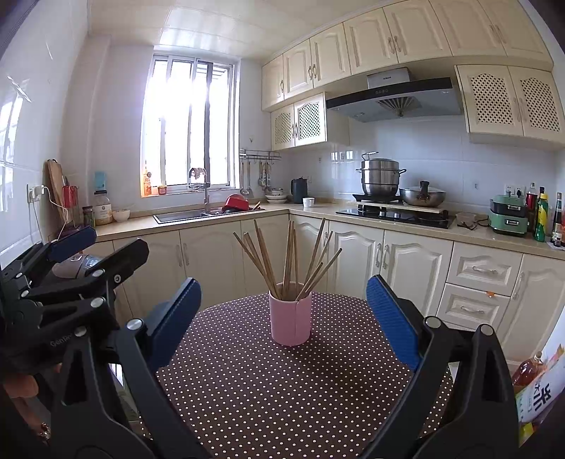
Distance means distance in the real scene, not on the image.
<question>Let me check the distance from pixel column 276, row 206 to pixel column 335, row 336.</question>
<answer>5.1 ft</answer>
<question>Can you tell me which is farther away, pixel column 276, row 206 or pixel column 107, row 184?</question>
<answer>Pixel column 276, row 206</answer>
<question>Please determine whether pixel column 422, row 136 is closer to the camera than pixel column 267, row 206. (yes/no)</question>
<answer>Yes</answer>
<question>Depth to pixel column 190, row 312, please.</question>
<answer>0.3 ft</answer>
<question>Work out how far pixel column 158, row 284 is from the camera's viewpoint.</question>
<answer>3.7 ft</answer>
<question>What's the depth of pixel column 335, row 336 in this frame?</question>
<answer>1.3 ft</answer>
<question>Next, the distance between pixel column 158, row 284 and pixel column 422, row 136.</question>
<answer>6.8 ft</answer>
